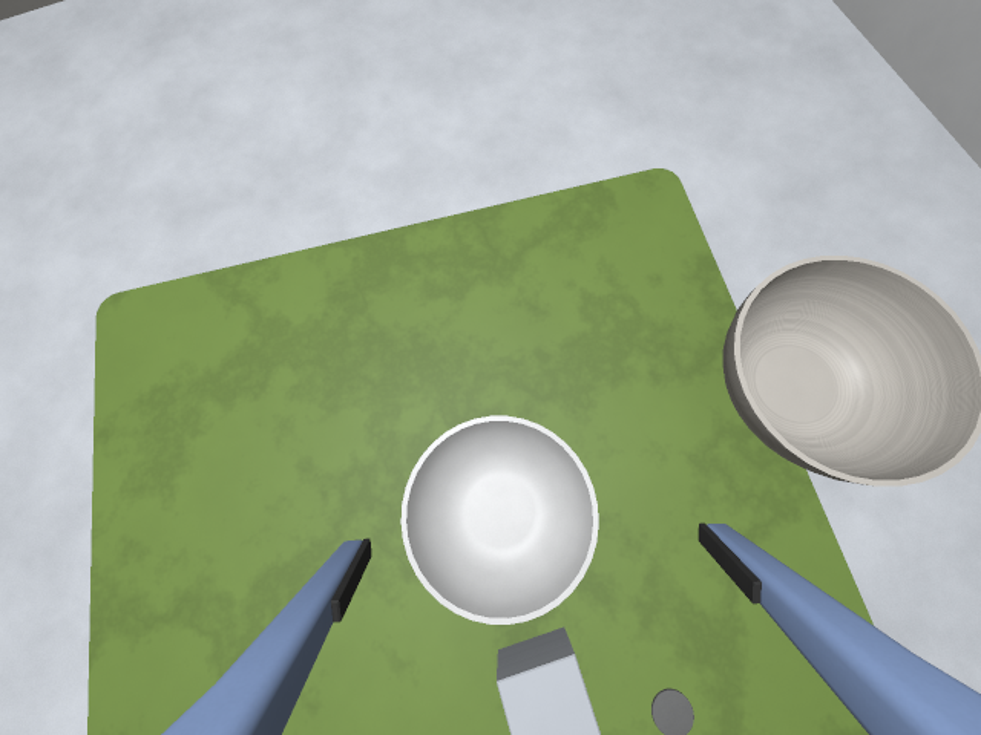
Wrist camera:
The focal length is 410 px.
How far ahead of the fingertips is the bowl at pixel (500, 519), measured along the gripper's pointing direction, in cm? 11.6 cm or so.
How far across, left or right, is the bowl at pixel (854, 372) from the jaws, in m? 0.220 m right, more or less.
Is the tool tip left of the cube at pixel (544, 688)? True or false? true
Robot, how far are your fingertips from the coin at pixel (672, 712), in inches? 7.3 in from the fingertips.
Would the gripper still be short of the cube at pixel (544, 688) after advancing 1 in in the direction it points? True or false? true
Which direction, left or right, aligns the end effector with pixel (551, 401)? right
